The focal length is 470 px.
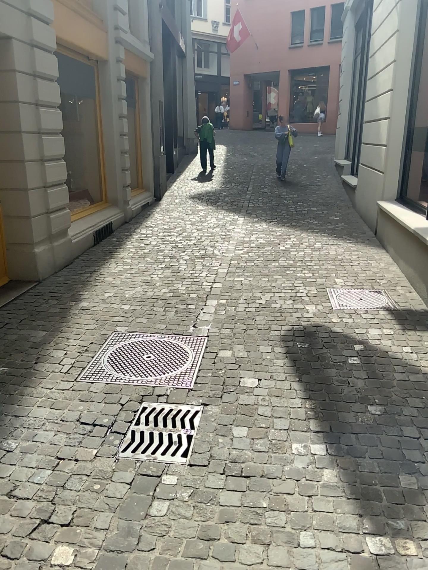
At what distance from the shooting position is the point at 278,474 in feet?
7.62

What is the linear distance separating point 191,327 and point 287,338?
83cm

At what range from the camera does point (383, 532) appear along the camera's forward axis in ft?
6.43

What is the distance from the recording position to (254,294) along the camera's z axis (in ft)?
15.7

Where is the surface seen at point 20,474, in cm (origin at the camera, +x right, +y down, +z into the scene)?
(-94, 95, 231)

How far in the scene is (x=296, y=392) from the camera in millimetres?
3047

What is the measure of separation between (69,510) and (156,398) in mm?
984

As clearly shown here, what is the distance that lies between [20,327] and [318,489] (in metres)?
2.83

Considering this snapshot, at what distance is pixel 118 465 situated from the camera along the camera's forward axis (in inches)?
94.4

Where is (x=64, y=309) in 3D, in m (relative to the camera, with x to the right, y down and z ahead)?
(-1.37, 0.28, 4.38)

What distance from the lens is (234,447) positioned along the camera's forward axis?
8.32 feet

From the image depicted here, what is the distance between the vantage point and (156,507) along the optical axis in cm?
212

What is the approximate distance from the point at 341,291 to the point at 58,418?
2.99 metres

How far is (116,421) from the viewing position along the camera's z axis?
276cm

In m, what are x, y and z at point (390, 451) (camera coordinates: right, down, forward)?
(0.92, 0.90, 2.46)

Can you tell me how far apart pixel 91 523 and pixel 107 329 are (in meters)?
2.08

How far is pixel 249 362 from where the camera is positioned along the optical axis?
345 cm

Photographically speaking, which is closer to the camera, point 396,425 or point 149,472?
point 149,472

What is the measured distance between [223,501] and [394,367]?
5.68ft

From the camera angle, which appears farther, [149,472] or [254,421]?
[254,421]
